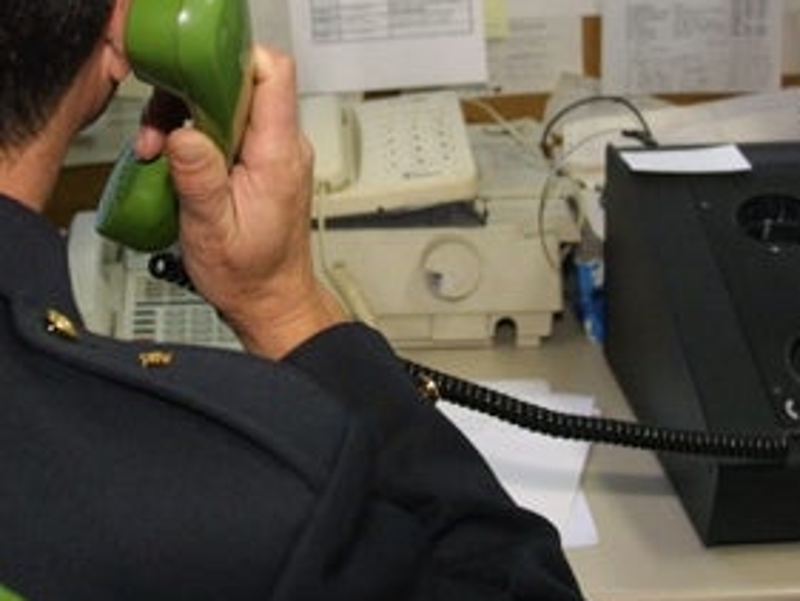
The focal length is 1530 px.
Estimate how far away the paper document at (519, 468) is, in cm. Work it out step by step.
Opposite edges: (453, 405), (569, 548)
True size across the view ≈ 14.8 cm
Size in pixels = √((569 - 453)² + (548 - 405)²) = 184 px
Depth = focal length · true size / size in pixels = 1530 · 14.8 / 184 = 123.1 cm
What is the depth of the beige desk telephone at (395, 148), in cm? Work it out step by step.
Opposite edges: (316, 173), (478, 173)
True size across the view ≈ 15.7 cm
Size in pixels = 478 - 316 = 162 px
Depth = focal length · true size / size in pixels = 1530 · 15.7 / 162 = 148.3 cm
